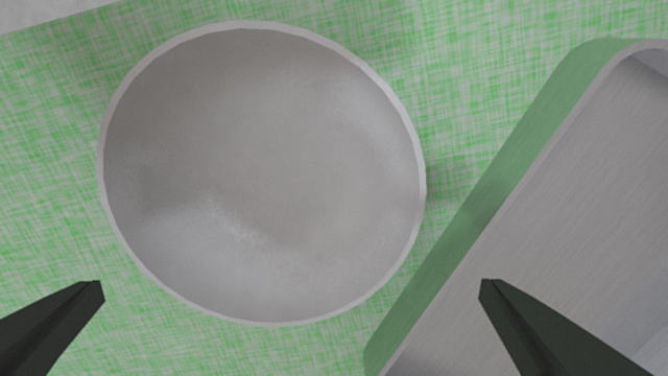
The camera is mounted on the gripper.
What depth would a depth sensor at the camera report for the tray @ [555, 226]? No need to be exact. 220mm
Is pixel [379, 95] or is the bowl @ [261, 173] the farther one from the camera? The bowl @ [261, 173]
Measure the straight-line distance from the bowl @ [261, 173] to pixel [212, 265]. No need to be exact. 59mm
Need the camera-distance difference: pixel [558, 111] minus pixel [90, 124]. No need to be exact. -33mm
